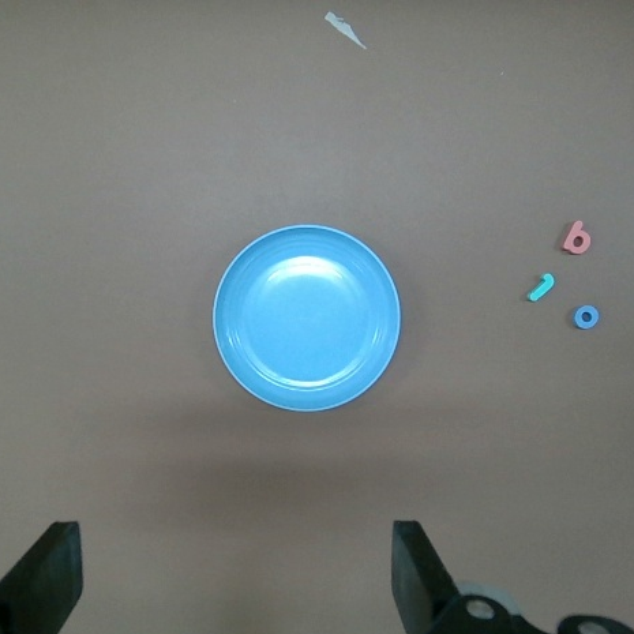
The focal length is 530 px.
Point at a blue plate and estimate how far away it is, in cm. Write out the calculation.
Location: (308, 307)
Endpoints: (240, 252), (372, 383)
Size in pixels = sqrt((372 - 240)^2 + (383 - 252)^2) = 186 px
True size: about 19.6 cm
Distance = focal length * true size / size in pixels = 530 * 19.6 / 186 = 55.8 cm
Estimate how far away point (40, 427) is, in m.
0.61
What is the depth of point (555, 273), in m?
0.57
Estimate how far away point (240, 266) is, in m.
0.56
